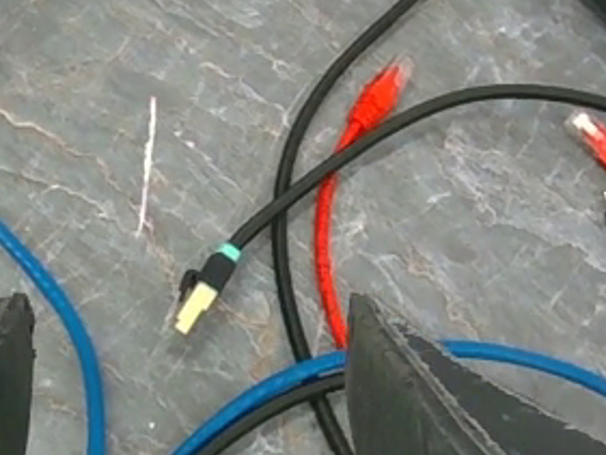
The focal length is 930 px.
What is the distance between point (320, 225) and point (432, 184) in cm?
6.0

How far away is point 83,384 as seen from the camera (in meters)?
0.33

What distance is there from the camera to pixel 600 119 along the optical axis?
453 millimetres

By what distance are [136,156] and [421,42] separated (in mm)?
155

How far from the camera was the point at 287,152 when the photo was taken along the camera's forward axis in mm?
394

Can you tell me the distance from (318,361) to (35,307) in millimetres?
105

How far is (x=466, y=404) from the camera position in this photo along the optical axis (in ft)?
0.33

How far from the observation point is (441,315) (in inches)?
14.82

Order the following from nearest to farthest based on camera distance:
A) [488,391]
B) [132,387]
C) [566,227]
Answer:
[488,391] < [132,387] < [566,227]

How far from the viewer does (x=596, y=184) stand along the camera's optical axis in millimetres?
431

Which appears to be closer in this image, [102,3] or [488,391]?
[488,391]

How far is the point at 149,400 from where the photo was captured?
0.33 m

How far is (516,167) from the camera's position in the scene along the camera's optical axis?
1.393 ft

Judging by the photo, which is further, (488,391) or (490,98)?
(490,98)

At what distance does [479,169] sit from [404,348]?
0.31 m

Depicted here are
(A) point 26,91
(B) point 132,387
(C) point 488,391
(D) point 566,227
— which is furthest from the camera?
(D) point 566,227

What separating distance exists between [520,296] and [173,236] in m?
0.14

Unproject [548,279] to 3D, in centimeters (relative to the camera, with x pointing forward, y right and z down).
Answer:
(39.8, 10.0, 2.1)

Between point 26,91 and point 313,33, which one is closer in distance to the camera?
point 26,91

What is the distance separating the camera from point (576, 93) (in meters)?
0.44

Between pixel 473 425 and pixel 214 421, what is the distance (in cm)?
23.7

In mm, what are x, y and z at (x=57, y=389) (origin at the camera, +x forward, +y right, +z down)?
(322, -87, 57)

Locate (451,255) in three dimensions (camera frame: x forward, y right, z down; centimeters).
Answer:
(39.2, 6.0, 1.1)
